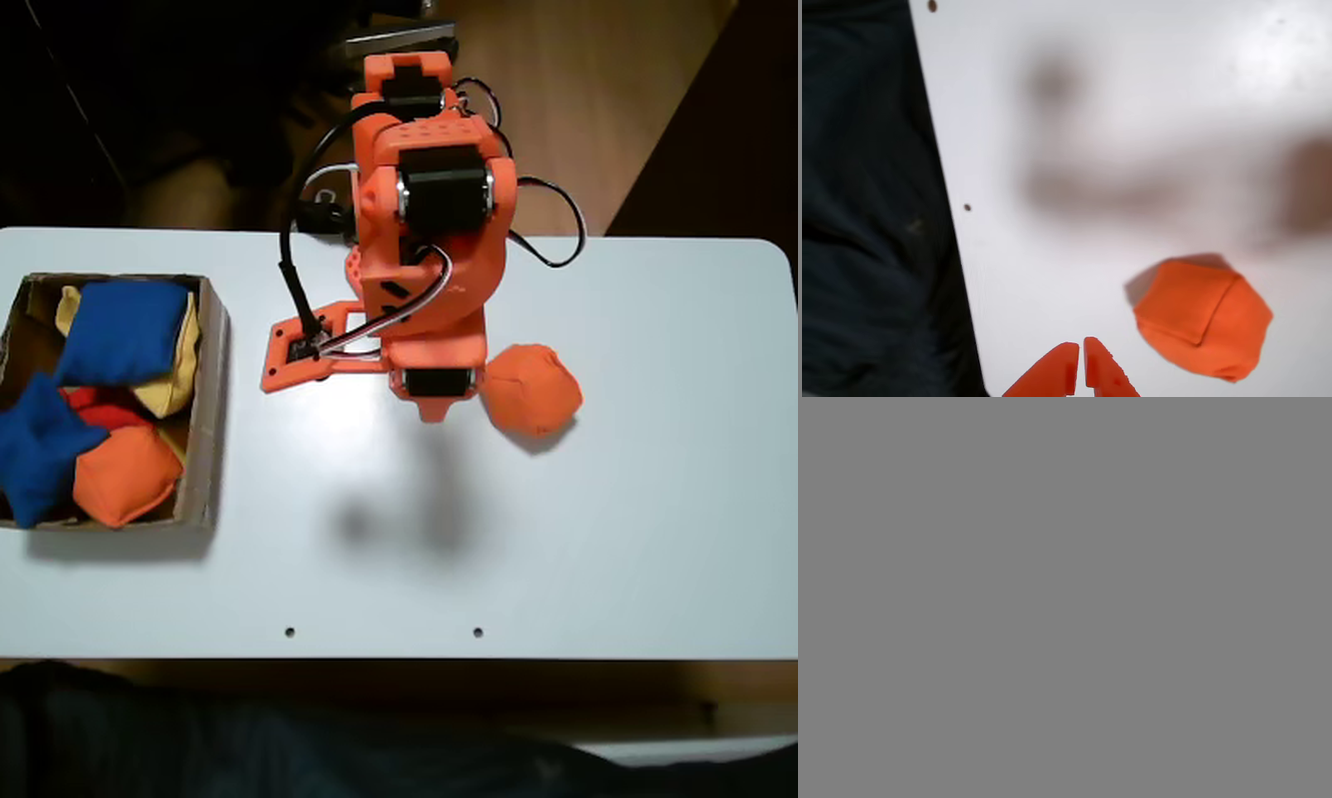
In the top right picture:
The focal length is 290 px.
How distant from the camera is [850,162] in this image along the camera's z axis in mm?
317

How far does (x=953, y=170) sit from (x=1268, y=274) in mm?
269

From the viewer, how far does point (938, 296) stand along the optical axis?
0.470 m

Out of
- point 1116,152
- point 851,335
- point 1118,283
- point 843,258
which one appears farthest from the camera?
point 851,335

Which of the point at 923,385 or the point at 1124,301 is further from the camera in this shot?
the point at 923,385

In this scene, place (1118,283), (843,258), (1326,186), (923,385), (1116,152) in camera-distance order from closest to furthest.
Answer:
(1326,186) < (1116,152) < (1118,283) < (843,258) < (923,385)

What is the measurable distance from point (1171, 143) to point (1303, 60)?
7.5cm

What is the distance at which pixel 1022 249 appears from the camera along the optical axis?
29.0 centimetres

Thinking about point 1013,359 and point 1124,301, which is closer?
point 1124,301

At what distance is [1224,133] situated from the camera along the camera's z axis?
167mm

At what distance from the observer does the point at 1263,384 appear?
0.251m

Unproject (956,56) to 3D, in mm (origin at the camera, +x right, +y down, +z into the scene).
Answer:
(-84, -113, 223)

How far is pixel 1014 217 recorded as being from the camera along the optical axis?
0.275 meters

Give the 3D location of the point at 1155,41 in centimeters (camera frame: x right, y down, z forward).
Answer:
(5.7, -10.1, 18.0)

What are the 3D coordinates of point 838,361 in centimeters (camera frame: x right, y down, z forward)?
(-39.4, 27.7, 49.1)

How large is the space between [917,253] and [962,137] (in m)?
0.230

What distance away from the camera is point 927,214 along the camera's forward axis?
385mm

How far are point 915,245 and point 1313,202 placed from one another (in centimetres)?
42.2

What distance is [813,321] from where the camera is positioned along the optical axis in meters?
0.420

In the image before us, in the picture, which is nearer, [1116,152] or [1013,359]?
[1116,152]

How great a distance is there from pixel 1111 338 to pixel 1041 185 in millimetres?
177

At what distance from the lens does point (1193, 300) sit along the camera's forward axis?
0.570 feet

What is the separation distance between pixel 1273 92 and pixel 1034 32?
0.498 feet
